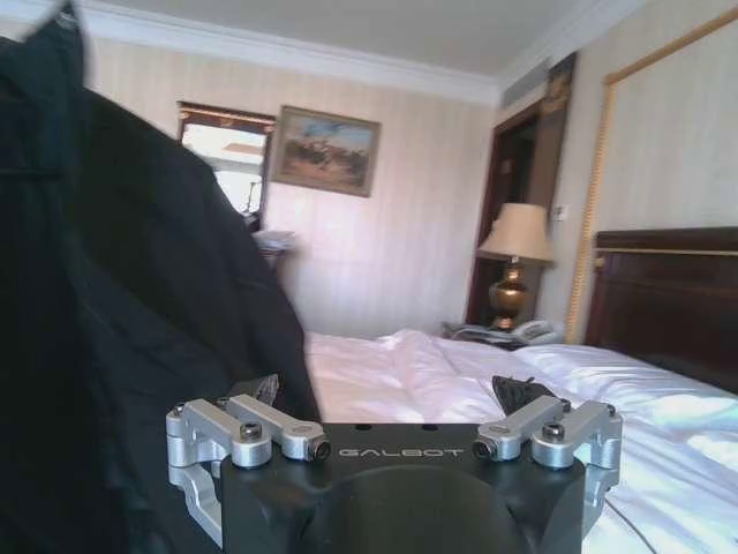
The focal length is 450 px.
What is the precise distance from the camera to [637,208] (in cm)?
198.8

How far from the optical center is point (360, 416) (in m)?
0.96

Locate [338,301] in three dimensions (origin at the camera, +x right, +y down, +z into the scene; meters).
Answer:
(-0.215, 0.180, 3.848)

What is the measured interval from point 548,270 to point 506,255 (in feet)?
1.20

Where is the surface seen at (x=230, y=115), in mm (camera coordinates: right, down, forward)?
(-1053, -1297, 3541)

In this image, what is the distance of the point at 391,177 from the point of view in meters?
3.81

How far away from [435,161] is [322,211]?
1.05 m

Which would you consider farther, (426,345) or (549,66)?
(549,66)

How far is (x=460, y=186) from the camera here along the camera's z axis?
152.62 inches

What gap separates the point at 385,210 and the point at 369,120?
0.75 m

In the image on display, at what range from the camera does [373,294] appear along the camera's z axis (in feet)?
12.72

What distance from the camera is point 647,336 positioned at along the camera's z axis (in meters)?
1.78

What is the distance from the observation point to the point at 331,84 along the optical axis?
3684 millimetres

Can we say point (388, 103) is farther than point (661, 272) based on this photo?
Yes

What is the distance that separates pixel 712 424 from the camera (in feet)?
3.99

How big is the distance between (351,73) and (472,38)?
39.82 inches

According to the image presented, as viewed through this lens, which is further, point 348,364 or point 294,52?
point 294,52

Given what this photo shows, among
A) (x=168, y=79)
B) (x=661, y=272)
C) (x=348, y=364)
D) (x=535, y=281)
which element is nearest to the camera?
(x=348, y=364)

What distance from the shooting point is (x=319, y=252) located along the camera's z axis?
12.443ft

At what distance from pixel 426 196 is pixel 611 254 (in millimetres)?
2006

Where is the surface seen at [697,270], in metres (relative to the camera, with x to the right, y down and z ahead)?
(1.174, -0.035, 1.575)

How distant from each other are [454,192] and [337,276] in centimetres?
124.0

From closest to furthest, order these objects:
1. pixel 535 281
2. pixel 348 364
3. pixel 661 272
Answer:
pixel 348 364, pixel 661 272, pixel 535 281
